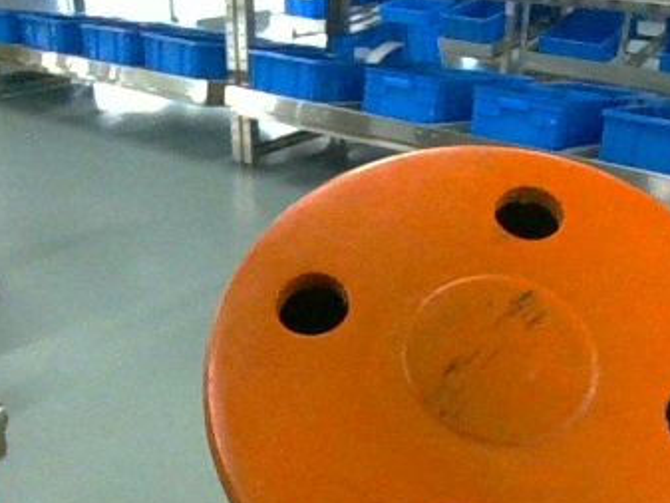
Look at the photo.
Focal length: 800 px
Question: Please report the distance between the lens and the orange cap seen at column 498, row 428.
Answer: roughly 60 mm

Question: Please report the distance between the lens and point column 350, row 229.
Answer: roughly 69 mm

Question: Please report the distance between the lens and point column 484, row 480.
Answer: roughly 59 mm

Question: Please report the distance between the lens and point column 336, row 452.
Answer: roughly 60 mm

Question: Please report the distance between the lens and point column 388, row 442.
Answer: roughly 61 mm

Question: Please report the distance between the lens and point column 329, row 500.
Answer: roughly 59 mm

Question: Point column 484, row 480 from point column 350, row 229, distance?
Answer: roughly 24 mm

